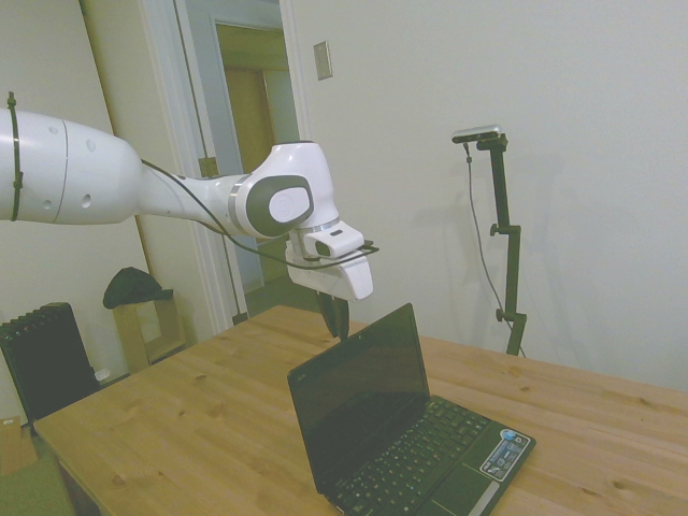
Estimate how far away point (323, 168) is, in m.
0.650
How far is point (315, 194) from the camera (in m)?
0.644
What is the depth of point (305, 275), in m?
0.751
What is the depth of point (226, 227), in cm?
63.9
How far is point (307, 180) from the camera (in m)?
0.633
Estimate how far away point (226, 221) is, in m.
0.626
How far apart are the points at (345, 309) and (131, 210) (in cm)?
37.7
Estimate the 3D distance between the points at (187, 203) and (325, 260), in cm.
22.1
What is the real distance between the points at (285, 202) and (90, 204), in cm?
23.9
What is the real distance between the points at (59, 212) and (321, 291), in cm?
41.7
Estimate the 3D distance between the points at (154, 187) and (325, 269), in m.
0.282
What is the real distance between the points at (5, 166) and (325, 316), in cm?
50.8
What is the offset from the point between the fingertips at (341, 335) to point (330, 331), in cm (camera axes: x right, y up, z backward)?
-2.0, 0.8, -0.1
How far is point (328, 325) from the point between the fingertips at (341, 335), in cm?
3.1
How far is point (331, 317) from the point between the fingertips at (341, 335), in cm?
3.8
